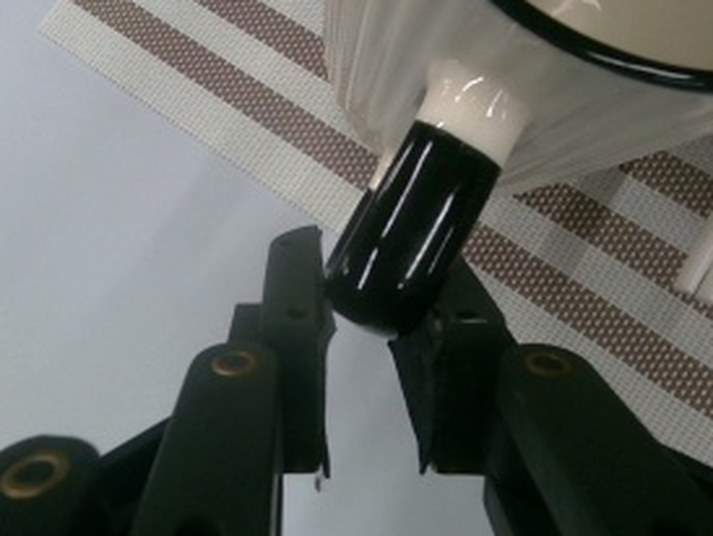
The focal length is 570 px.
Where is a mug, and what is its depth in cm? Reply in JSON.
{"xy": [542, 50], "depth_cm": 5.4}
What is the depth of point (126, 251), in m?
0.179
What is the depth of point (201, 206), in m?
0.177
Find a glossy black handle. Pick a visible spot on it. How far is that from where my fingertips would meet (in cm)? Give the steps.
Where the fingertips would meet: at (350, 277), depth ≈ 11.4 cm
Glossy black handle: at (415, 217), depth ≈ 6.6 cm
Ahead = object depth - fingertip depth = 6.6 - 11.4 = -4.8 cm
Right of the fingertips ≈ 0.3 cm
Down from the fingertips ≈ -1.0 cm
Straight-line distance = √(ahead² + right² + down²) = √((-4.8)² + 0.3² + (-1.0)²) = 4.9 cm
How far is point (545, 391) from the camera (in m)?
0.065
